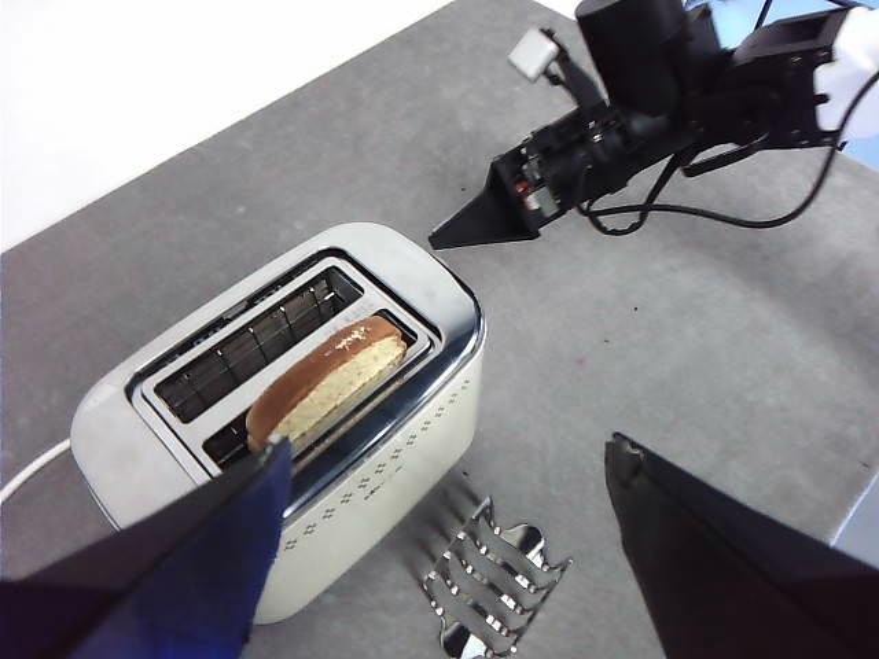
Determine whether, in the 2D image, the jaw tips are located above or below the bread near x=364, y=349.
In the 2D image, the jaw tips are below the bread near x=364, y=349.
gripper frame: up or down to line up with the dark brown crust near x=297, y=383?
To aim directly at the dark brown crust near x=297, y=383, the end effector must shift, in its own frame, down.
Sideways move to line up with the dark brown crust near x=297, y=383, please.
80 millimetres to the left to line up with the dark brown crust near x=297, y=383.
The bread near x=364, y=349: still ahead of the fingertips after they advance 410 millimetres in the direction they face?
no
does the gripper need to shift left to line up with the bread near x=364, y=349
yes
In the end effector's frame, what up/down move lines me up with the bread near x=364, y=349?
For the arm to point straight at the bread near x=364, y=349, its up/down shift in the gripper's frame is 59 millimetres down.
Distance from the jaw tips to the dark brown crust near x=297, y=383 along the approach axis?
181 millimetres or so.
